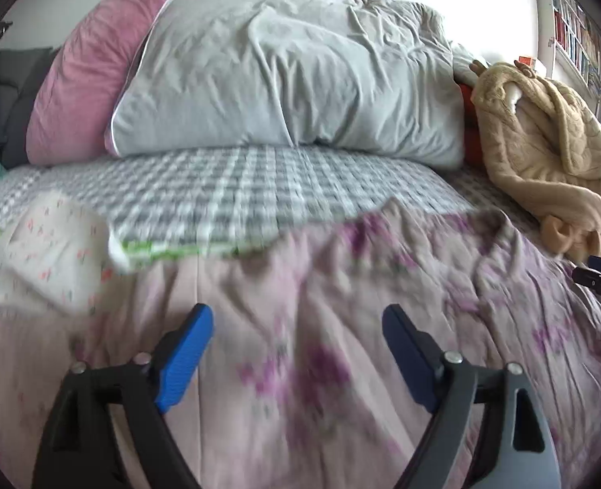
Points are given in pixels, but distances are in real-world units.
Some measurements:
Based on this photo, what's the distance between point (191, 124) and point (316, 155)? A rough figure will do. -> About 9 inches.
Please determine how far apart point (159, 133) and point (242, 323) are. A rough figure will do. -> I'd say 15 inches.
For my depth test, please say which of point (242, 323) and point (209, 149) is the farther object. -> Point (209, 149) is the farther one.
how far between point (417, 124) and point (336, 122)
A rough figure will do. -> Around 7 inches.
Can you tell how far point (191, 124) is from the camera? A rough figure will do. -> The camera is 14 inches from point (191, 124).
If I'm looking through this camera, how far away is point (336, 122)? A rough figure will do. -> Point (336, 122) sits about 17 inches away.
